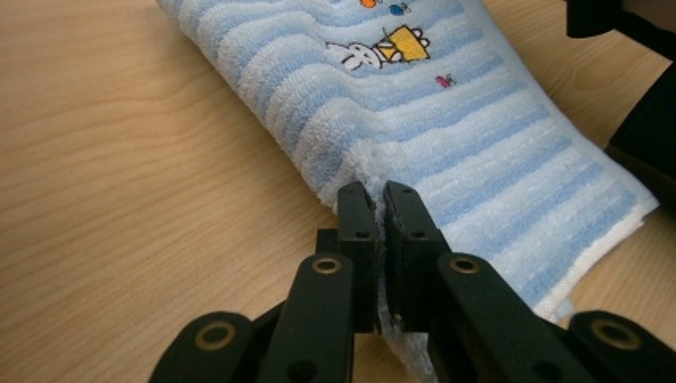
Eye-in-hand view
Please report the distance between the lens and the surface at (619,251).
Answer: 16.0cm.
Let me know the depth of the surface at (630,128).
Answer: 17.5cm.
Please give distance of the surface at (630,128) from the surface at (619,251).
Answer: 6.5cm.
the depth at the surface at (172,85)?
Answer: 17.2cm.
